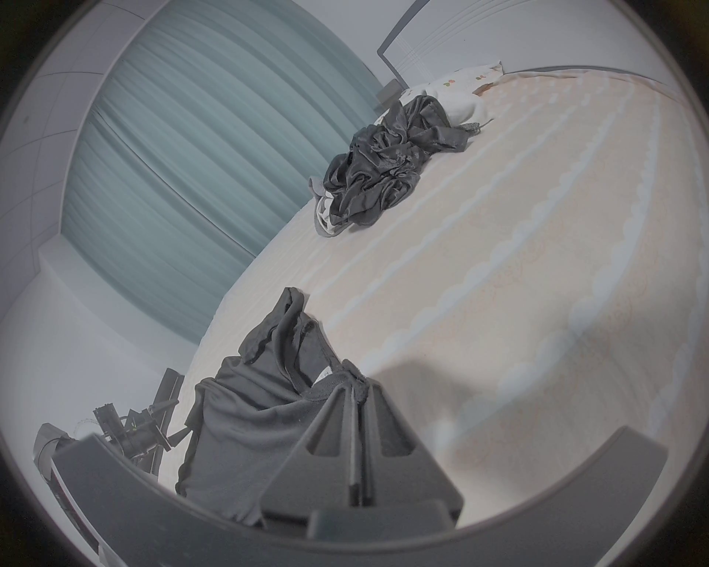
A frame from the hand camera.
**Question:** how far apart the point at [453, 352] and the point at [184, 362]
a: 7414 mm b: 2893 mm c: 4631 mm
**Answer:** b

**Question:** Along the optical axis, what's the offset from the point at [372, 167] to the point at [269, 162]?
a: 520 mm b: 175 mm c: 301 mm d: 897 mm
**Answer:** d

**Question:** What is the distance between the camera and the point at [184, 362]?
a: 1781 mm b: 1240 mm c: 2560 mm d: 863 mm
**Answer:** a

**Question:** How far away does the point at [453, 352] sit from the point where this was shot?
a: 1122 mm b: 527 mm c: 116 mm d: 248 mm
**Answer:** c

